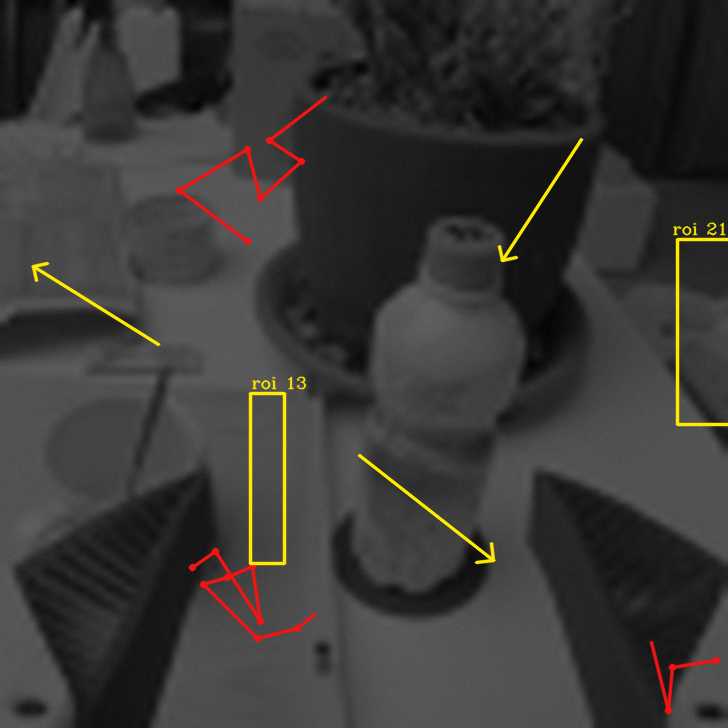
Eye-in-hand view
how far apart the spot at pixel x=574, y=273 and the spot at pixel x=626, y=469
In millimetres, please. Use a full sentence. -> The real-world distance between the spot at pixel x=574, y=273 and the spot at pixel x=626, y=469 is approximately 286 mm.
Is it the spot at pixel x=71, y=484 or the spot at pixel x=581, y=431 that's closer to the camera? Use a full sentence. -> In this photo, of the spot at pixel x=71, y=484 and the spot at pixel x=581, y=431, the one closer to the camera is the spot at pixel x=71, y=484.
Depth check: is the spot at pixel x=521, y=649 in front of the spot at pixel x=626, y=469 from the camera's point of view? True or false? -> true
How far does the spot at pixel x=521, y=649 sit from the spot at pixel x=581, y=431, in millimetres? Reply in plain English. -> Straight-line distance, the spot at pixel x=581, y=431 to the spot at pixel x=521, y=649: 194 mm.
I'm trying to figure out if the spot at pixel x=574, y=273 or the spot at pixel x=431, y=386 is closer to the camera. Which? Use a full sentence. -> Between the spot at pixel x=574, y=273 and the spot at pixel x=431, y=386, the one more in the foreground is the spot at pixel x=431, y=386.
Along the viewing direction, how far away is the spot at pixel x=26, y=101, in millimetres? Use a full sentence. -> The spot at pixel x=26, y=101 is at a depth of 2211 mm.
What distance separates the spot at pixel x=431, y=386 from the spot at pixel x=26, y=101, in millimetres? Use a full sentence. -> The spot at pixel x=431, y=386 and the spot at pixel x=26, y=101 sit about 2599 mm from each other.
